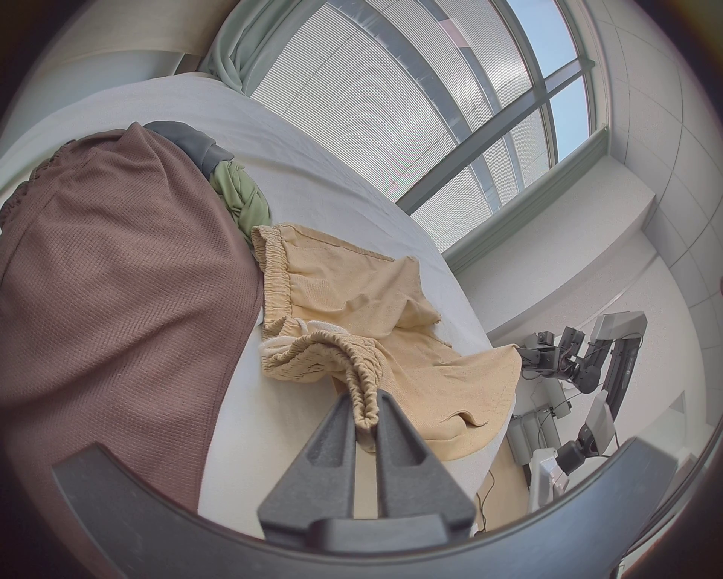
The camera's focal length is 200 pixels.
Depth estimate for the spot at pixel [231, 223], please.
0.185 metres.
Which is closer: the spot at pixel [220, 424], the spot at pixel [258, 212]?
The spot at pixel [220, 424].
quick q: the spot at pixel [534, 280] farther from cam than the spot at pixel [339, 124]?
Yes.
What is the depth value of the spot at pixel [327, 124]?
0.913 metres.
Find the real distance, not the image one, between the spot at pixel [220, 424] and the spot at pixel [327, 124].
1.333 metres.
